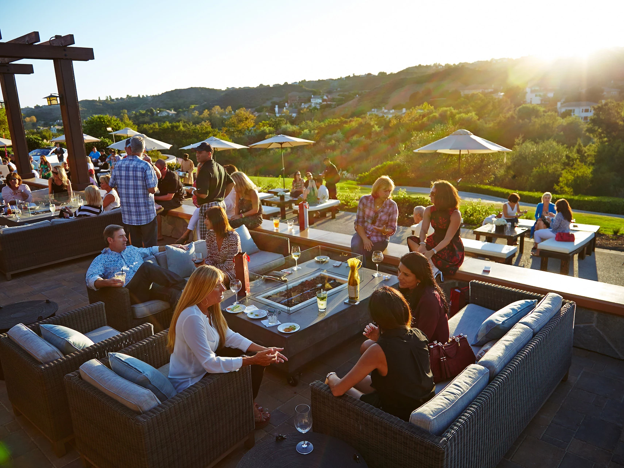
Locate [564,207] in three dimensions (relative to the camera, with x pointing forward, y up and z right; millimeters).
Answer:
(7450, 457, 4273)

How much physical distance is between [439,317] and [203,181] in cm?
394

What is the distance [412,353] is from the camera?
2373mm

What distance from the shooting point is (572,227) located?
8268mm

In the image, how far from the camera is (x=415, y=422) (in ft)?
7.10

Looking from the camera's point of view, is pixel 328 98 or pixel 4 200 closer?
pixel 4 200

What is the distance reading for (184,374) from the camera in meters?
2.69

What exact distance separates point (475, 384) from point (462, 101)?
159ft

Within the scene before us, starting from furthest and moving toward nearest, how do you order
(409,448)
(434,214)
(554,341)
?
1. (434,214)
2. (554,341)
3. (409,448)

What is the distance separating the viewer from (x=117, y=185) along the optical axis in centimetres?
599

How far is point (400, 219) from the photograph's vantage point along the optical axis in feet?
37.1

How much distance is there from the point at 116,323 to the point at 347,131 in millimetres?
34431

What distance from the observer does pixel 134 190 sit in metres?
5.98

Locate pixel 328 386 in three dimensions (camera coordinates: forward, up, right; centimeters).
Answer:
(255, -90, 10)

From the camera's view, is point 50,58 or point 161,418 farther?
point 50,58

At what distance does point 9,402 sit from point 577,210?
19.4m

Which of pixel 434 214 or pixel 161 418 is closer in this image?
pixel 161 418

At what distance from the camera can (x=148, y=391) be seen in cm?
237

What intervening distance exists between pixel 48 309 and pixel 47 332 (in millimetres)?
1018

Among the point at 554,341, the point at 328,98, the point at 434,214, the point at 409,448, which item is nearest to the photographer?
the point at 409,448

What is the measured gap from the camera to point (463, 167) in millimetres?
24450

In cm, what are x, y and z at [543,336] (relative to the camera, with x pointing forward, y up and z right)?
(300, -70, 157)

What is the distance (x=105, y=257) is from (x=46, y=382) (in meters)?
1.75
